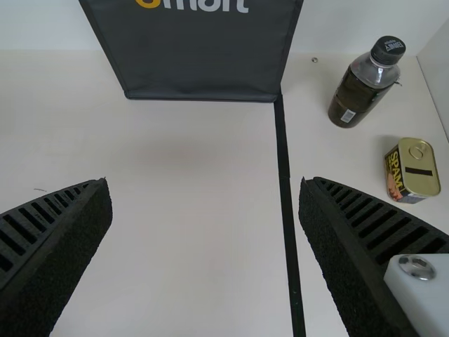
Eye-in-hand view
(1) Would shifting the bottle at (365,83) to the right, in the camera's view, reduce its clearance from the black strip?
Solution: no
(2) If this photo were flipped upside down, would the black strip appear above the bottle at (365,83)?
Solution: yes
(3) Scanning the photo from right to left, which object comes up first: the bottle at (365,83) or the black strip?
Solution: the bottle
